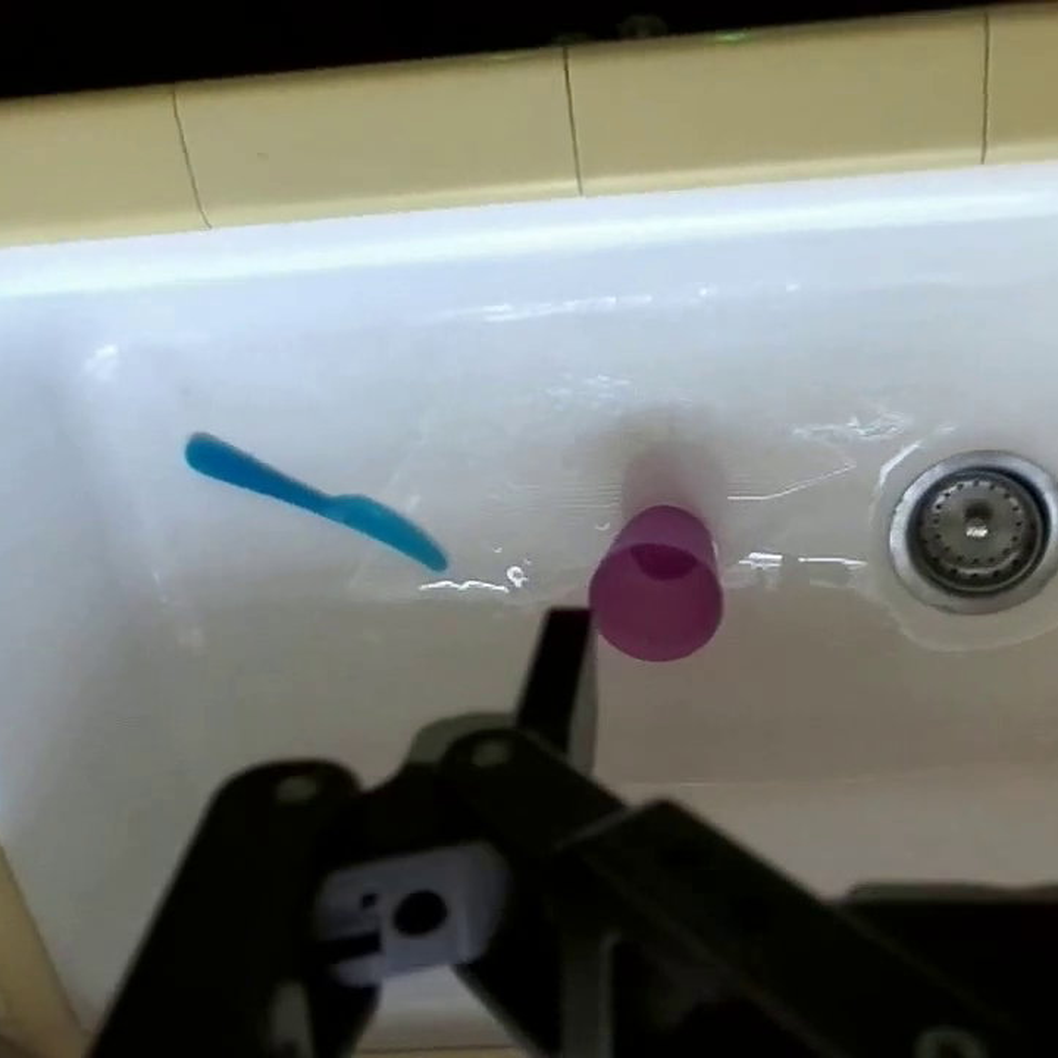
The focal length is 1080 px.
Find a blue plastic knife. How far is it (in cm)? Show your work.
Pixel: (315, 498)
Opposite edges: (187, 444), (445, 553)
Apparent span = √((445 − 187)² + (553 − 444)²) = 280 px
Real span ≈ 17.1 cm
Depth = focal length × real span ÷ apparent span = 1080 × 17.1 ÷ 280 = 66.0 cm
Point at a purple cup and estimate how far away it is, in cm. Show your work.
Pixel: (656, 594)
Opposite edges: (589, 597), (717, 573)
Apparent span = √((717 − 589)² + (597 − 573)²) = 130 px
Real span ≈ 7.9 cm
Depth = focal length × real span ÷ apparent span = 1080 × 7.9 ÷ 130 = 65.6 cm
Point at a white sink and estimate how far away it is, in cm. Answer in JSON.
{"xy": [844, 736], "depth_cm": 74.2}
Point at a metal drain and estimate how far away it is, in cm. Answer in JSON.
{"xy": [979, 531], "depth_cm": 68.2}
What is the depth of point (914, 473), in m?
0.664
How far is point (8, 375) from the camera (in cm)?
60.5
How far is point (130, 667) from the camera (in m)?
0.695
